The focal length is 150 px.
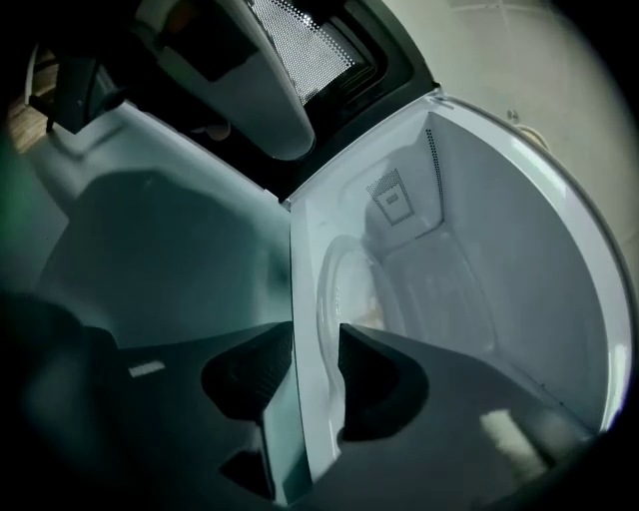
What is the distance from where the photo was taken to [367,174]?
7.03 inches

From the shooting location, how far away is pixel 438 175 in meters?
0.17

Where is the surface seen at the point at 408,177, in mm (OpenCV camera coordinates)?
(131, -104, 185)

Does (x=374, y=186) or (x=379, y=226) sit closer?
(x=374, y=186)

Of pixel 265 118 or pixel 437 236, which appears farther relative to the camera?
pixel 437 236

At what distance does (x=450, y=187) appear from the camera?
174 mm

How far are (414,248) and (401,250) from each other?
0.03 m

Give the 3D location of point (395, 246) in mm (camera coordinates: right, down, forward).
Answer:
(187, -9, 335)

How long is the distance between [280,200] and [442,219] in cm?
32.3

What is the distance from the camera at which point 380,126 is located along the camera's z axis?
0.410ft

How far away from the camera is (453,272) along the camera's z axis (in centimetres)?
24.2

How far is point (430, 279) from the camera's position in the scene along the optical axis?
10.79 inches

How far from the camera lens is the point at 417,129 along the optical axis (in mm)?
120

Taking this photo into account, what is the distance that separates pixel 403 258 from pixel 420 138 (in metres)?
0.27

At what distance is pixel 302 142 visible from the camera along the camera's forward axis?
60 millimetres

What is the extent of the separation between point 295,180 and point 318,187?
0.03 metres

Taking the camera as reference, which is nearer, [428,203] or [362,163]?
[362,163]

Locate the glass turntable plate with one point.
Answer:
(339, 284)
